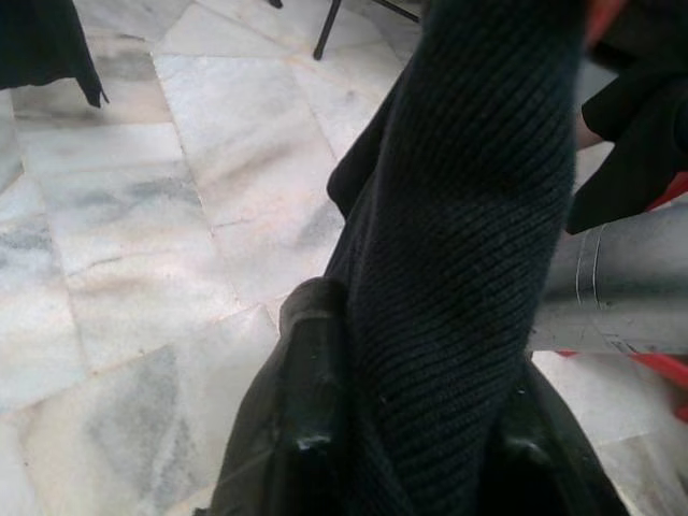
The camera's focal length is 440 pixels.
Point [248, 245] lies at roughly 0.879 m from the camera.
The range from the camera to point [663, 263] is 0.266 m.
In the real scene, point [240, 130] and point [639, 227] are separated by 0.884 m, point to point.
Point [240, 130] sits 1.005 m from the camera.
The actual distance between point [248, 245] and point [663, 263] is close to 0.729 m.
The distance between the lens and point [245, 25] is 1.173 m.
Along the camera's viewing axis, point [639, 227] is 0.291 m out.
